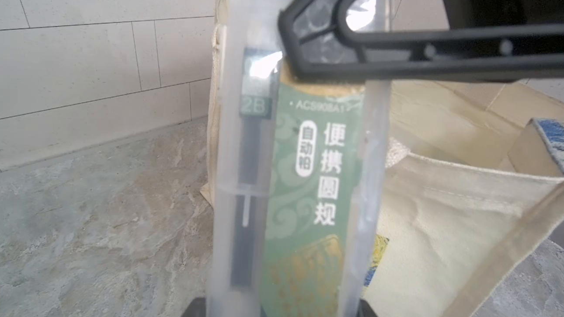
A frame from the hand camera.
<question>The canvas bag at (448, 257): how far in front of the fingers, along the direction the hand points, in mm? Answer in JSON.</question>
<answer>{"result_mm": 80}</answer>
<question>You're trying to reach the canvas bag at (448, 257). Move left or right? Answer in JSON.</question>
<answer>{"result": "right"}</answer>
